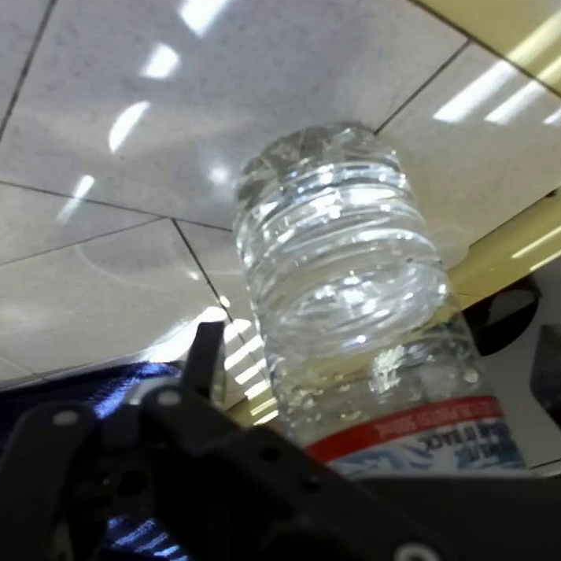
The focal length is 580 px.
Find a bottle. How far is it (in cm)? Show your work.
Position in the image: (318, 225)
Edges: (265, 358), (448, 284)
Span in the image = sqrt((448 - 265)^2 + (358 - 284)^2) = 197 px
True span ≈ 5.9 cm
Depth = focal length * true span / span in the image = 580 * 5.9 / 197 = 17.4 cm
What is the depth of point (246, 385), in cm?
39.8
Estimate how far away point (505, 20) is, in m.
0.171
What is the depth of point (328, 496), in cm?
8.2
